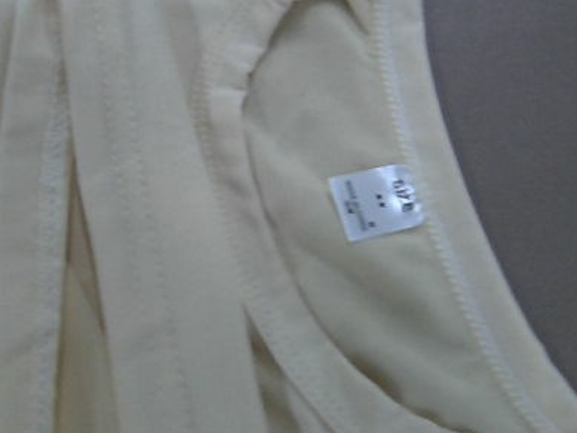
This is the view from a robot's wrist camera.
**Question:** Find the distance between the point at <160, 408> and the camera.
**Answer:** 19.3 centimetres

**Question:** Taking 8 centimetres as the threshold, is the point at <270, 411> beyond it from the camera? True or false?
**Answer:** true

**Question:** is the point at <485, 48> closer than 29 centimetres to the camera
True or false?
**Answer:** true

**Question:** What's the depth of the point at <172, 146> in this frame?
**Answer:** 21.0 centimetres

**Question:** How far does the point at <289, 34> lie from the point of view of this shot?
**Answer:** 22.2 centimetres

